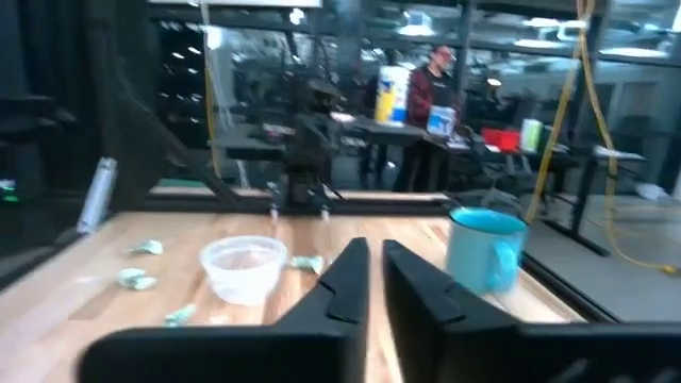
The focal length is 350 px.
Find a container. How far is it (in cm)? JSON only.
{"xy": [242, 260], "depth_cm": 49.4}
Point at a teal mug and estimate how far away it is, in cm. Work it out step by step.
Pixel: (487, 233)
Edges: (447, 248), (520, 254)
Apparent size = √((520 - 447)² + (254 - 248)²) = 73 px
Real size ≈ 9.7 cm
Depth = focal length · real size / apparent size = 350 · 9.7 / 73 = 46.5 cm
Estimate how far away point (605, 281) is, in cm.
226.8
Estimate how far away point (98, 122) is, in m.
0.633
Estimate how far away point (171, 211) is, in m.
0.715
